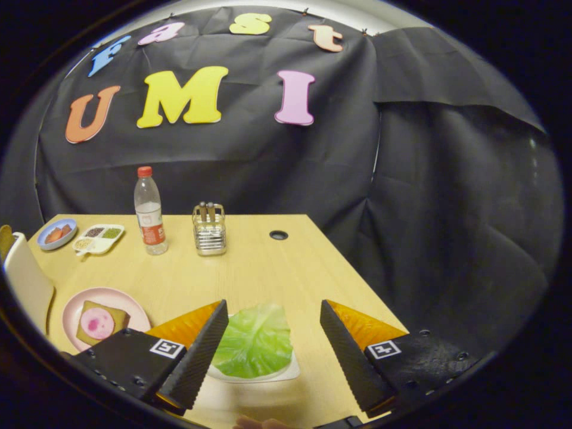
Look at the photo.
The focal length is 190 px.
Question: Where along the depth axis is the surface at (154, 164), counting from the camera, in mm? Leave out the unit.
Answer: 610

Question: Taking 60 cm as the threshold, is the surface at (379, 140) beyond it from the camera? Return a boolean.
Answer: true

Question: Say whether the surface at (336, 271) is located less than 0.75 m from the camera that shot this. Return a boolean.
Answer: true

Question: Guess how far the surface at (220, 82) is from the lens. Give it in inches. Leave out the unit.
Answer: 21.8

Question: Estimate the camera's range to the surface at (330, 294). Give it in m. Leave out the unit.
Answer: 0.356

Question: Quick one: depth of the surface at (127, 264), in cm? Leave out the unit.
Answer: 31.7

